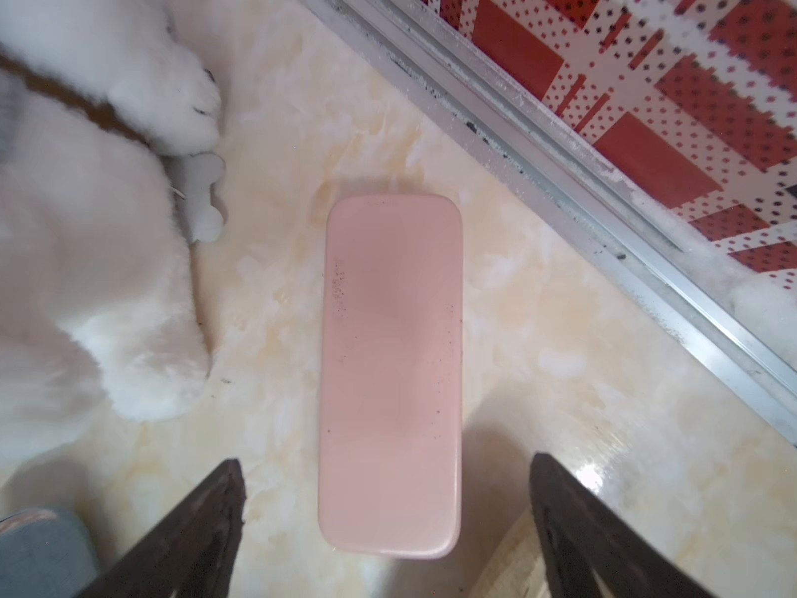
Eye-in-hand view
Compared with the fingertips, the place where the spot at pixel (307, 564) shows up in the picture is lower.
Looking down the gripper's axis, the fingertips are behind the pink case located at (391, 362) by 0.072 m.
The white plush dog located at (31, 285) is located 0.129 m from the end effector's fingertips.
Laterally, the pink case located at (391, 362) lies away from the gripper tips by 0.004 m right.
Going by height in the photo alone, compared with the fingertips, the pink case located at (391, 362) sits higher.
